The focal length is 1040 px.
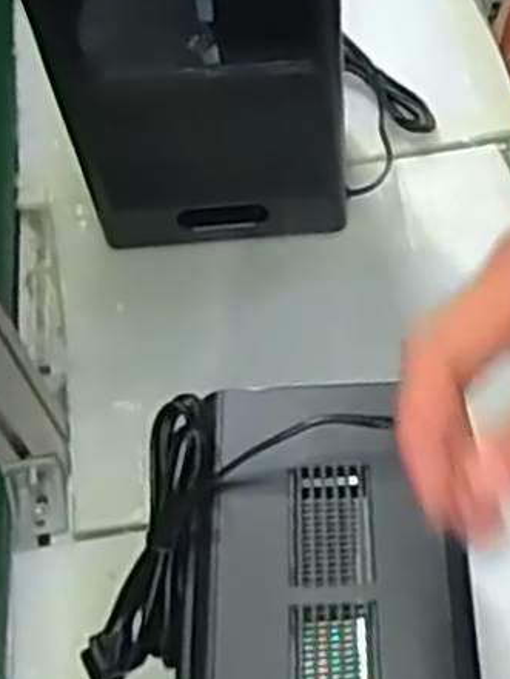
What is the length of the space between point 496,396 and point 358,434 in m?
0.242

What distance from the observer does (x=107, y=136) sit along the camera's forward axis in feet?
2.404

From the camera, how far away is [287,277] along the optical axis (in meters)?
0.826

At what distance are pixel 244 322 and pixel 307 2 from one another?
26.7 cm

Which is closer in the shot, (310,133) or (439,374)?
(439,374)

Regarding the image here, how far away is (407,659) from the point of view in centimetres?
49.7

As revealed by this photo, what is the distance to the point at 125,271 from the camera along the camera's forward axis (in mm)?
841

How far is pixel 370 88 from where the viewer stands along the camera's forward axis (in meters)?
0.905

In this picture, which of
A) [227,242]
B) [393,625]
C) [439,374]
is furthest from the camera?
[227,242]

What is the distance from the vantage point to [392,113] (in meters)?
0.903

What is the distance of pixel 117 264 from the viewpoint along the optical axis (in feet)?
2.767

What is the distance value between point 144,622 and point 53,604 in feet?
0.581

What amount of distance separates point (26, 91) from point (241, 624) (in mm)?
519

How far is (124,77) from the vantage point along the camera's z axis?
68.1 centimetres

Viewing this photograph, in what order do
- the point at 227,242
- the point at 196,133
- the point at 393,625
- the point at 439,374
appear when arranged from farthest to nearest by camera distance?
1. the point at 227,242
2. the point at 196,133
3. the point at 393,625
4. the point at 439,374

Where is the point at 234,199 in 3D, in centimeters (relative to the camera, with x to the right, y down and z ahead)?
(-1.5, -10.7, 79.4)

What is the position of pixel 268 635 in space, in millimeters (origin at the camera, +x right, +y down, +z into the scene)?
(8, 135, 506)

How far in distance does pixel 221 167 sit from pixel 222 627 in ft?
1.189

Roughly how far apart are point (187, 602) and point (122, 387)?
10.74 inches

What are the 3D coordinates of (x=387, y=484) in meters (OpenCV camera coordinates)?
(0.066, 0.071, 0.526)

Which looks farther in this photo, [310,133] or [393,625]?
[310,133]

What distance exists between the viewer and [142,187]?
0.776 meters
